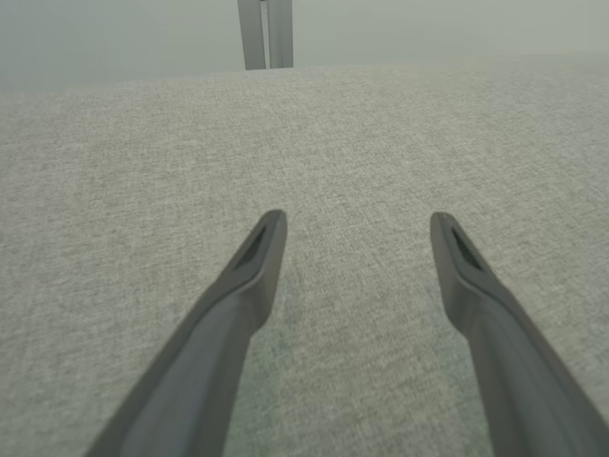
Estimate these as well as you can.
1. Find out if point x=261, y=270 is farther than 200 millimetres from the camera
(yes/no)
no
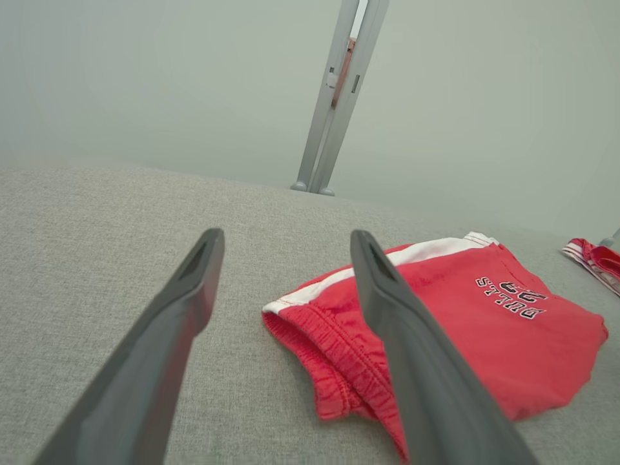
2. Find out if point x=537, y=48 is farther than 1100 millimetres from the camera
(yes/no)
no
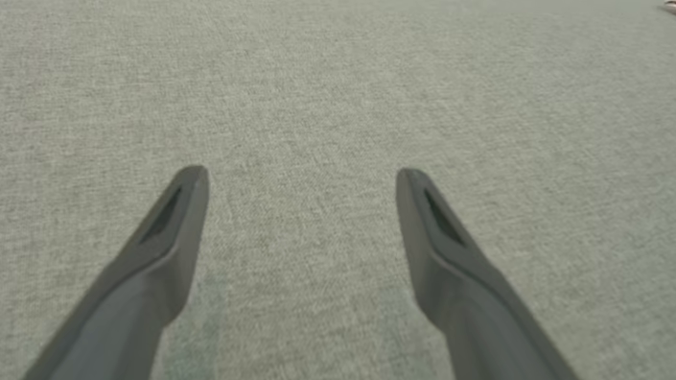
3. Find out if point x=139, y=259 is farther than 50 millimetres from the camera
(yes/no)
yes
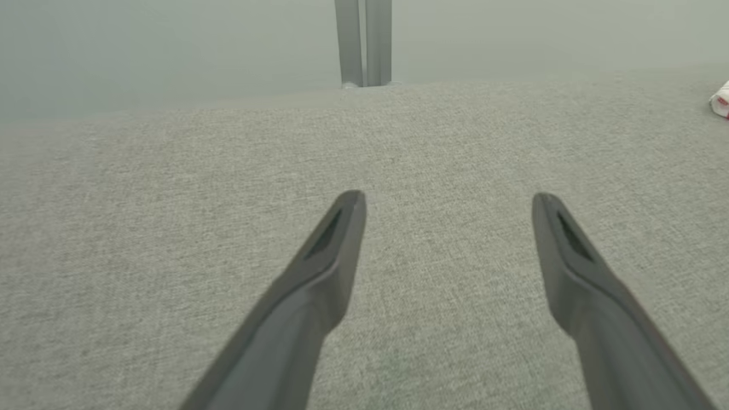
4. Find out if point x=696, y=87 is farther than 200 millimetres from the camera
(yes/no)
yes
